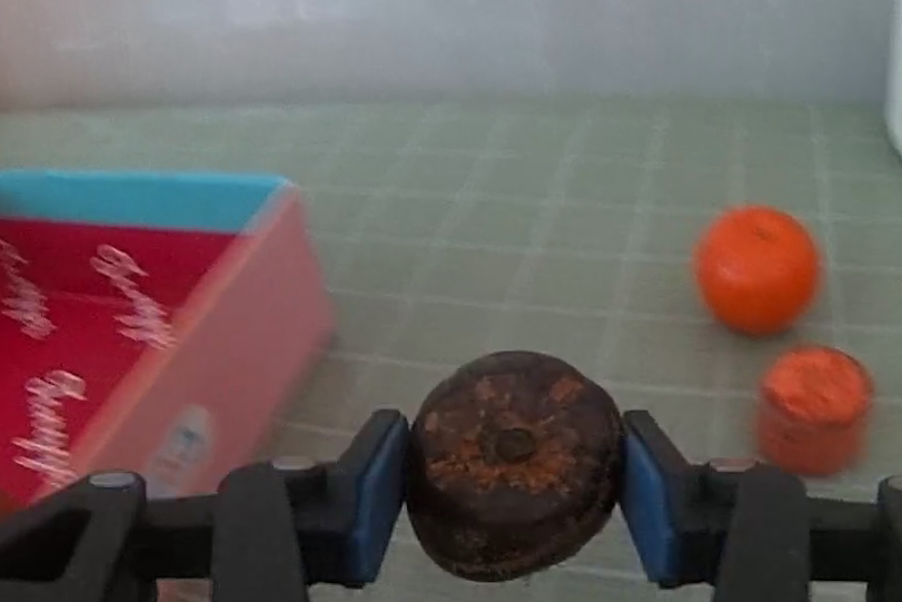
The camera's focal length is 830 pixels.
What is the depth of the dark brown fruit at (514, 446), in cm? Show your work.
Real span ≈ 3.3 cm
Endpoints: (514, 353), (514, 578)
Span in pixels = 578 - 353 = 225 px
Distance = focal length · real span / span in pixels = 830 · 3.3 / 225 = 12.2 cm
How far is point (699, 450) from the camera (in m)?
0.221
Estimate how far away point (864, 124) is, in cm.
37.4
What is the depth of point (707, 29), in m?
0.416
